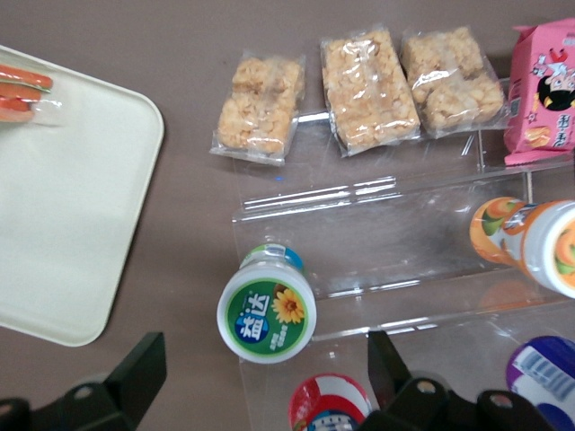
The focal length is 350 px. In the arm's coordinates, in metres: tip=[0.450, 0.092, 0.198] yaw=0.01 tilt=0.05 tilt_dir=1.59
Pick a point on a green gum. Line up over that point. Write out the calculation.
Green gum: pixel (266, 317)
Spot straight below the gripper: (274, 309)
Gap right in the picture ≈ -0.005 m
Gap up in the picture ≈ -0.005 m
Picture right, in the arm's axes = (cos(yaw), sin(yaw)) = (cos(0.01), sin(0.01)) = (1.000, 0.010)
Picture up, in the arm's axes = (-sin(yaw), cos(yaw)) = (-0.010, 1.000)
Move = gap right × picture right + gap up × picture up = -0.005 × (1.000, 0.010) + (-0.005) × (-0.010, 1.000) = (-0.005, -0.005) m
Target = tip + move = (0.450, 0.092) + (-0.005, -0.005) = (0.445, 0.087) m
Distance to move = √((-0.005)² + (-0.005)²) = 0.007 m
Lined up already (within 0.02 m)? 0.007 < 0.02, so yes
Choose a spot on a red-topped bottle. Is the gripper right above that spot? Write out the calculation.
Red-topped bottle: pixel (330, 406)
Spot straight below the gripper: (274, 309)
Gap right in the picture ≈ 0.028 m
Gap up in the picture ≈ -0.052 m
Picture right, in the arm's axes = (cos(yaw), sin(yaw)) = (cos(0.01), sin(0.01)) = (1.000, 0.010)
Picture up, in the arm's axes = (-sin(yaw), cos(yaw)) = (-0.010, 1.000)
Move = gap right × picture right + gap up × picture up = 0.028 × (1.000, 0.010) + (-0.052) × (-0.010, 1.000) = (0.029, -0.052) m
Target = tip + move = (0.450, 0.092) + (0.029, -0.052) = (0.479, 0.040) m
Distance to move = √(0.029² + (-0.052)²) = 0.060 m
Lined up (within 0.02 m)? 0.060 ≥ 0.02, so no
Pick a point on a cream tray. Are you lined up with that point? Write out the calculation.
Cream tray: pixel (62, 206)
Spot straight below the gripper: (274, 309)
Gap right in the picture ≈ -0.224 m
Gap up in the picture ≈ 0.052 m
Picture right, in the arm's axes = (cos(yaw), sin(yaw)) = (cos(0.01), sin(0.01)) = (1.000, 0.010)
Picture up, in the arm's axes = (-sin(yaw), cos(yaw)) = (-0.010, 1.000)
Move = gap right × picture right + gap up × picture up = -0.224 × (1.000, 0.010) + 0.052 × (-0.010, 1.000) = (-0.225, 0.050) m
Target = tip + move = (0.450, 0.092) + (-0.225, 0.050) = (0.225, 0.142) m
Distance to move = √((-0.225)² + 0.050²) = 0.230 m
Lined up (within 0.02 m)? 0.230 ≥ 0.02, so no
